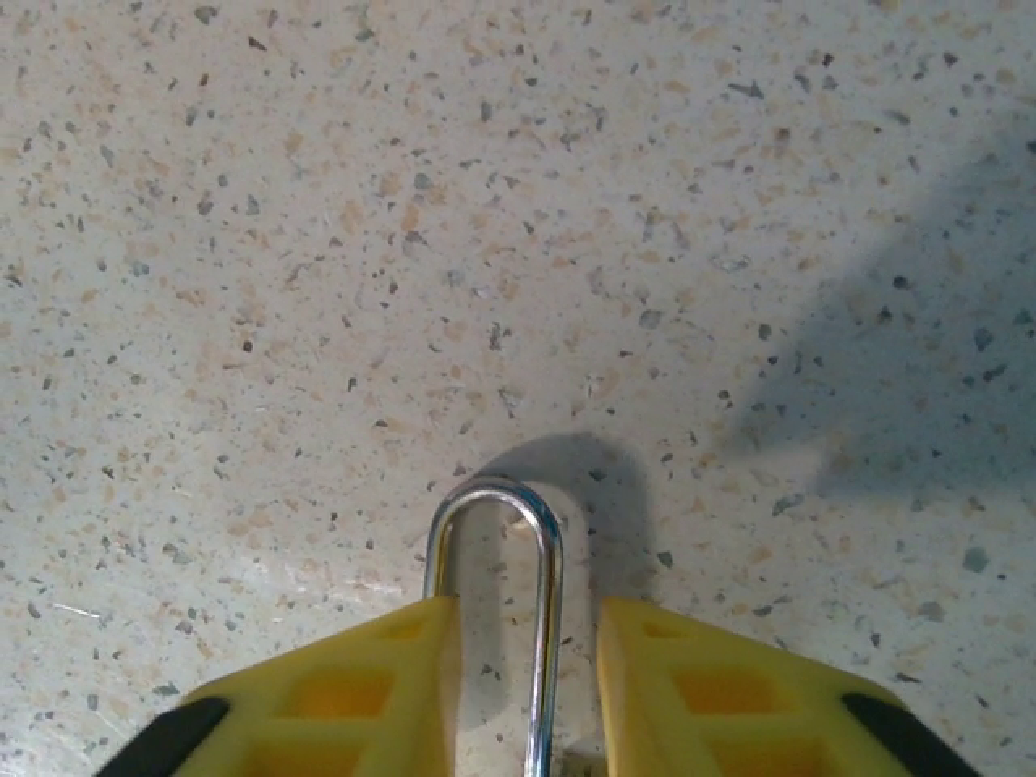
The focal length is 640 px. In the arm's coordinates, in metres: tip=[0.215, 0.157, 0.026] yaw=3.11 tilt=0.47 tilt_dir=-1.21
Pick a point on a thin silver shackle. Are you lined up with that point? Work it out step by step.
Thin silver shackle: pixel (515, 494)
Spot straight below the gripper: (545, 596)
Gap right in the image ≈ -0.005 m
Gap up in the image ≈ 0.018 m
Image right, in the arm's axes = (cos(yaw), sin(yaw)) = (cos(3.11), sin(3.11)) = (-1.000, 0.032)
Image up, in the arm's axes = (-sin(yaw), cos(yaw)) = (-0.032, -1.000)
Move = gap right * image right + gap up * image up = -0.005 * (-1.000, 0.032) + 0.018 * (-0.032, -1.000) = (0.004, -0.018) m
Target = tip + move = (0.215, 0.157) + (0.004, -0.018) = (0.219, 0.139) m
Distance to move = sqrt(0.004^2 + (-0.018)^2) = 0.018 m
Lined up (within 0.02 m)? 0.018 < 0.02, so yes
